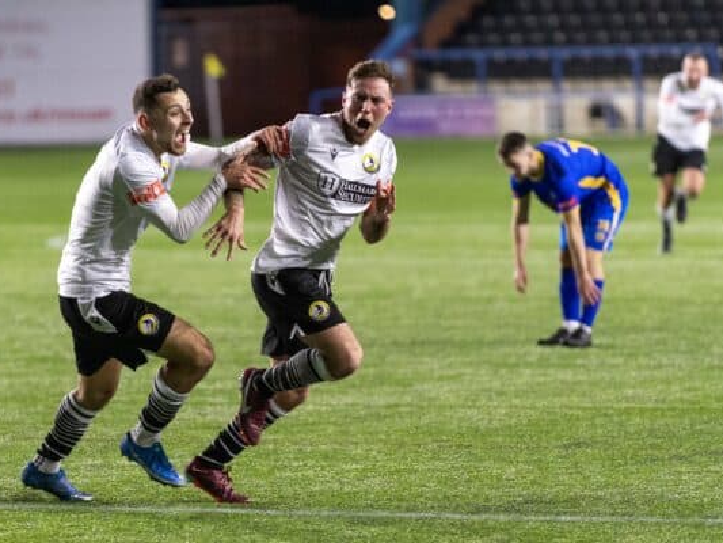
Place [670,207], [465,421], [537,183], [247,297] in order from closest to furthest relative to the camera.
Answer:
[465,421] < [537,183] < [247,297] < [670,207]

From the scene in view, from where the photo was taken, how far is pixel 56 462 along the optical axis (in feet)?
51.8

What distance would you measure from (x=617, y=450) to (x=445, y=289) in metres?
15.4

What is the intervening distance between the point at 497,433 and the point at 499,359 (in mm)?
5650

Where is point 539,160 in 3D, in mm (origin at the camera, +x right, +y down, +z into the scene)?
(1120, -697, 24739)

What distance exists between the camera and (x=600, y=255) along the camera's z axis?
2594cm

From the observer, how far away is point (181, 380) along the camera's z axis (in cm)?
1553

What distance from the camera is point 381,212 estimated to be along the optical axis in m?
15.8

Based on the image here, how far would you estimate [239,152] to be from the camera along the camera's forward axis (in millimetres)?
15842

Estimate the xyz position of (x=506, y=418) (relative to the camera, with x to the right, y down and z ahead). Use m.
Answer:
(0.74, 0.75, 19.97)

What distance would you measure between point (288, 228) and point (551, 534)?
2579 millimetres

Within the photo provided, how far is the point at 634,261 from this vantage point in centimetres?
3817

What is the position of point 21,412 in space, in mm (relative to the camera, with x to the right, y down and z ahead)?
(-1796, 741, 20697)

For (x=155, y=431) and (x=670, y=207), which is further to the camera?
(x=670, y=207)

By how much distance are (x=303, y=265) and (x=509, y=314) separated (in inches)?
530

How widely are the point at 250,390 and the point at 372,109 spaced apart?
4.11 feet

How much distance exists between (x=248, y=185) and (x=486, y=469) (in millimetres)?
2611

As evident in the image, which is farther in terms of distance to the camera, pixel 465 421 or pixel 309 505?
pixel 465 421

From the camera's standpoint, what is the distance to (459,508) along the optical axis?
1524 centimetres

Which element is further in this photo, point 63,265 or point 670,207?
point 670,207

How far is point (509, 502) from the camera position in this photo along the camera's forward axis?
1542 centimetres

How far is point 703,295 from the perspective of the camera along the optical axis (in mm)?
31760

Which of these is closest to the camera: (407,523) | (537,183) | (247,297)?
(407,523)
